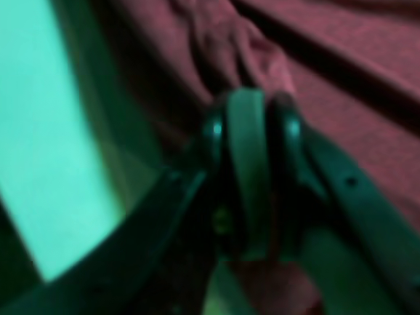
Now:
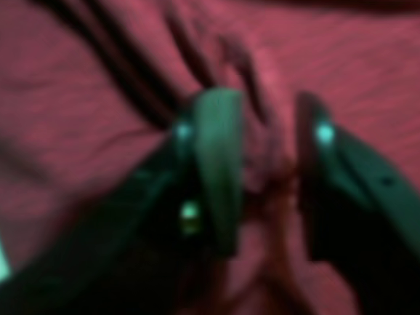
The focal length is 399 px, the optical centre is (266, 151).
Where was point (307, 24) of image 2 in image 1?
out of view
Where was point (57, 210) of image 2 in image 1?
hidden
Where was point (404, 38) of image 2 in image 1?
out of view
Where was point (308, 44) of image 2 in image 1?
out of view
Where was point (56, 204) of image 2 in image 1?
hidden
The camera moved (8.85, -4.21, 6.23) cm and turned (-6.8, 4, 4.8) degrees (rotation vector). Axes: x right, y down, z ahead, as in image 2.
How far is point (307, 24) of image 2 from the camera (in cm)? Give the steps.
In image 1: out of view, so can't triangulate
Depth ~ 16.7 cm
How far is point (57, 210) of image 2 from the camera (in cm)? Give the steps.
In image 1: hidden, so can't triangulate
Depth ~ 12.7 cm
